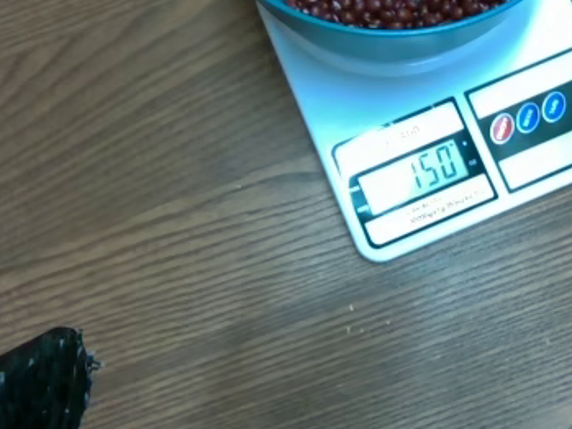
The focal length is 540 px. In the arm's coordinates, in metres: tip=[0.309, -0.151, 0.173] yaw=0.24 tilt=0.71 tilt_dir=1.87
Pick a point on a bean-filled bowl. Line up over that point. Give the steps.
Bean-filled bowl: pixel (394, 48)
Where the gripper would land: (363, 325)
Error right in the picture ≈ 0.013 m
Error up in the picture ≈ 0.109 m
Picture right, in the arm's axes = (cos(yaw), sin(yaw)) = (cos(0.24), sin(0.24)) = (0.971, 0.238)
Picture up, in the arm's axes = (-sin(yaw), cos(yaw)) = (-0.238, 0.971)
Move = error right × picture right + error up × picture up = 0.013 × (0.971, 0.238) + 0.109 × (-0.238, 0.971) = (-0.013, 0.109) m
New position = tip + move = (0.309, -0.151) + (-0.013, 0.109) = (0.296, -0.042) m
Distance to move = √((-0.013)² + 0.109²) = 0.110 m
Lined up before the move (within 0.02 m)? 0.110 ≥ 0.02, so no
